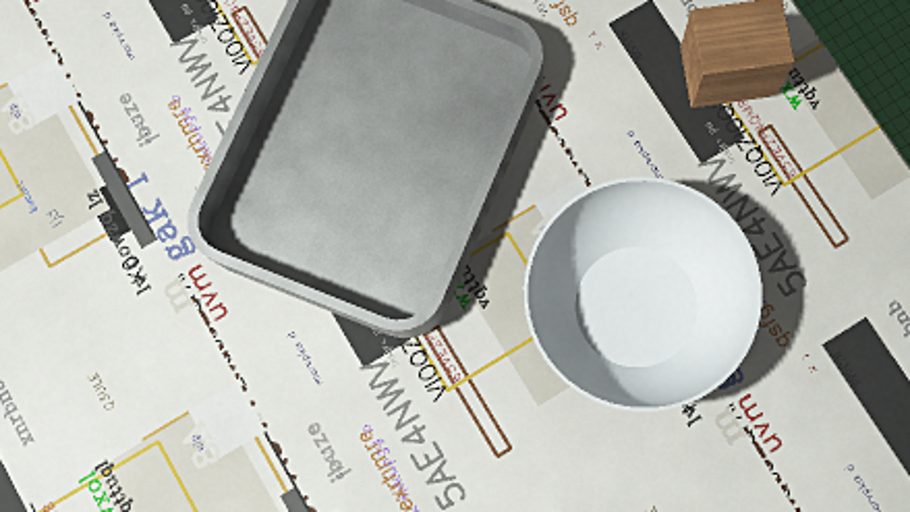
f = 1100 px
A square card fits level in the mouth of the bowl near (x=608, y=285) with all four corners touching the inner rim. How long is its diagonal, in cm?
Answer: 10.1 cm
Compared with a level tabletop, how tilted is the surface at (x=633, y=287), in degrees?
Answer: 0 deg
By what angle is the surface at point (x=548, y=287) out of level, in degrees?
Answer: 57 deg
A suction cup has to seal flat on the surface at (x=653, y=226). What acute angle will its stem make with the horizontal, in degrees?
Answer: 40 deg
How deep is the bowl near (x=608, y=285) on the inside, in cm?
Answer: 3.9 cm
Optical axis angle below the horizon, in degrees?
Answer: 77 deg
